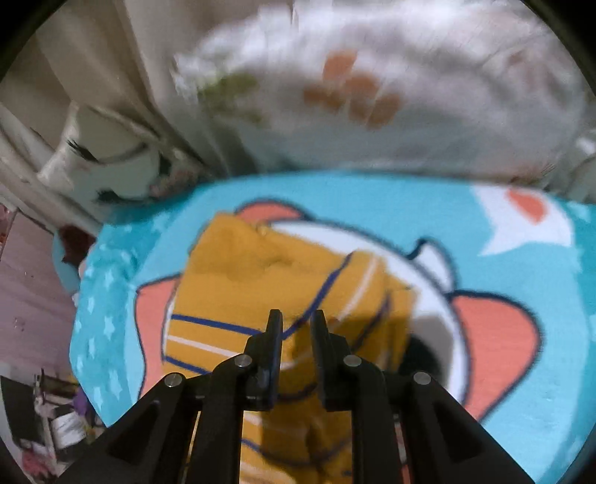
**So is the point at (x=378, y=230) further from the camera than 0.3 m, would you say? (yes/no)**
No.

